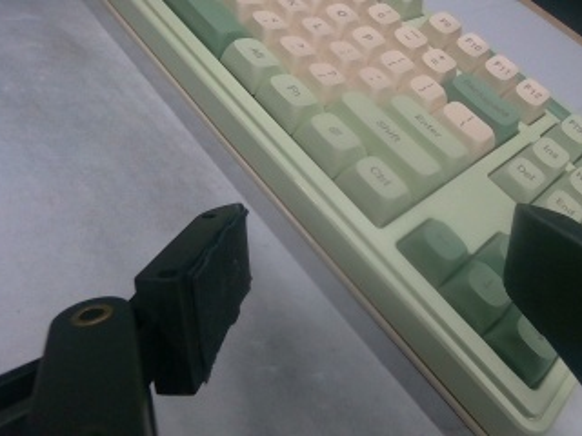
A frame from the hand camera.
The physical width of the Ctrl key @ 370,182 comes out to 2.1 centimeters.
